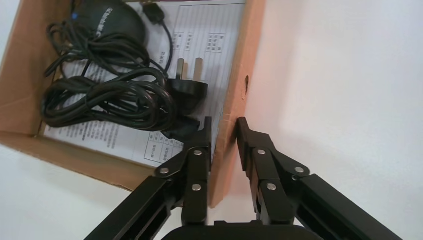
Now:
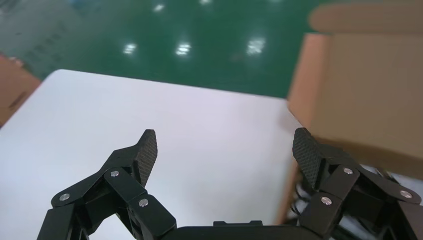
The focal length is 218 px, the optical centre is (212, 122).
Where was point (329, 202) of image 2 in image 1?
on the gripper
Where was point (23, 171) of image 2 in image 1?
out of view
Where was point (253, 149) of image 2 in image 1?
out of view
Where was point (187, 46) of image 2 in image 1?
out of view
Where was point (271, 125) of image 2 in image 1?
out of view
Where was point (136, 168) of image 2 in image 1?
on the gripper
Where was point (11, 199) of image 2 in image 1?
out of view
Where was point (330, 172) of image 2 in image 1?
on the gripper
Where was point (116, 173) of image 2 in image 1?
on the gripper
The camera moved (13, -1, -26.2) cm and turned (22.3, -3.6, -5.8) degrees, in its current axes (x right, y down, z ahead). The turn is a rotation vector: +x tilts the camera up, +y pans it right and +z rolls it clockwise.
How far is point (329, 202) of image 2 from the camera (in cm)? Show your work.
Match in image 1: it moves with the camera, so can't triangulate
Depth ~ 7.9 cm
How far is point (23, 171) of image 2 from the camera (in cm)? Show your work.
Match in image 1: out of view, so can't triangulate
Depth ~ 54.7 cm
